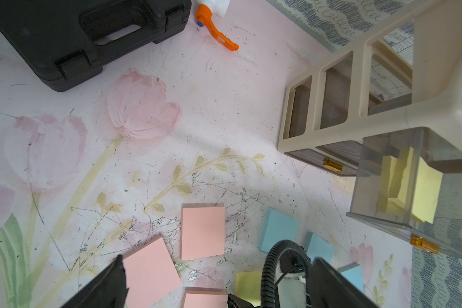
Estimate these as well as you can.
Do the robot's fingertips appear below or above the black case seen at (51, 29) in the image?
below
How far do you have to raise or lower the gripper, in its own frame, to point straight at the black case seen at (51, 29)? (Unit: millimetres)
118 mm up
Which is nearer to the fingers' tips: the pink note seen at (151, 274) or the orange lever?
the pink note
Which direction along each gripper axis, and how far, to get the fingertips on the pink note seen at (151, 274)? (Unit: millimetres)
98 mm to the left, 176 mm down, 118 mm forward
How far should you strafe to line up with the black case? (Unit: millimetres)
187 mm to the left
